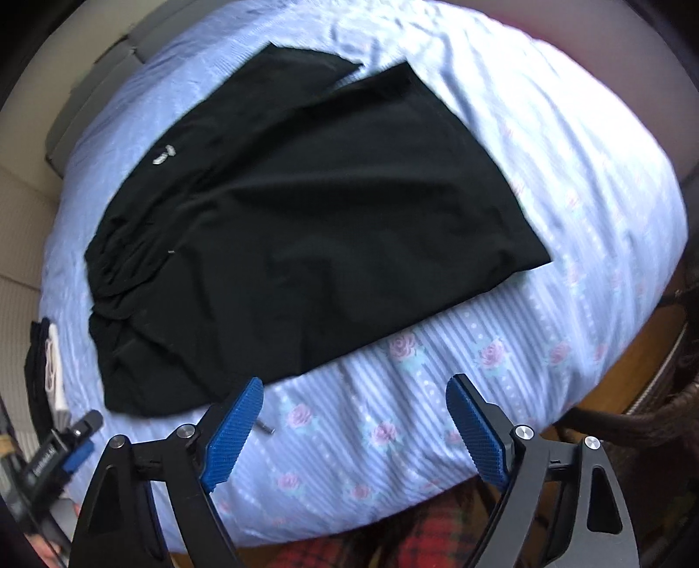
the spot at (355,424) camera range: 0.183 meters
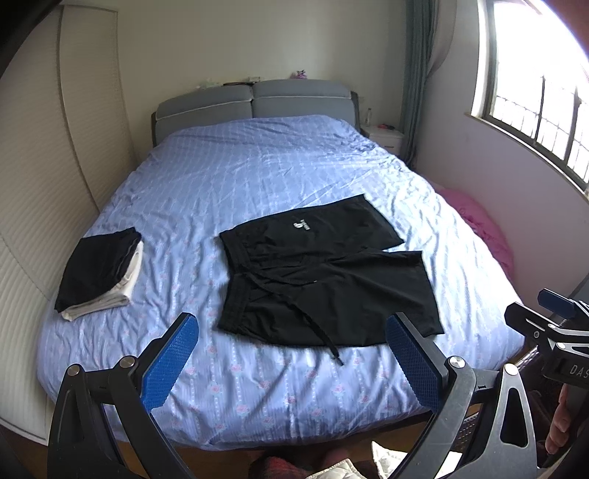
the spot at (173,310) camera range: 0.486 meters
